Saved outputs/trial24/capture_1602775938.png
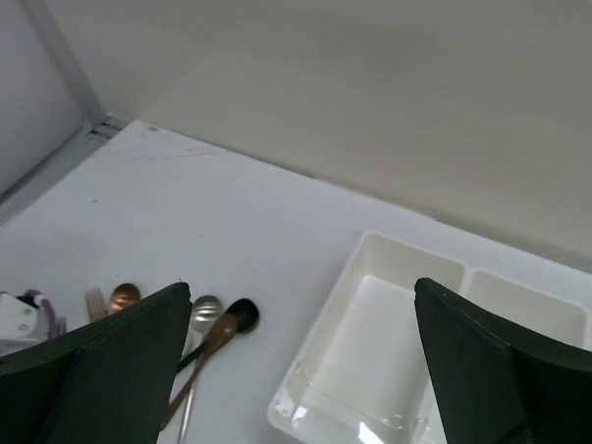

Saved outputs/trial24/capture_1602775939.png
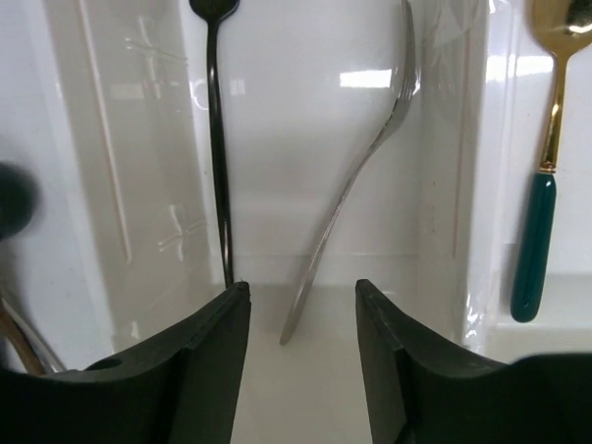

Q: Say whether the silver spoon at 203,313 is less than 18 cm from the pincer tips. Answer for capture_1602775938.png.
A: No
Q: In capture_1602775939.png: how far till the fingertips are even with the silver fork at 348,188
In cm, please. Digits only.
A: 7.3
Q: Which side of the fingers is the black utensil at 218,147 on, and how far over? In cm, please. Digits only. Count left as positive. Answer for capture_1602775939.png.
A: 4.7
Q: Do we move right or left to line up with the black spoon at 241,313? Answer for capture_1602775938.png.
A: left
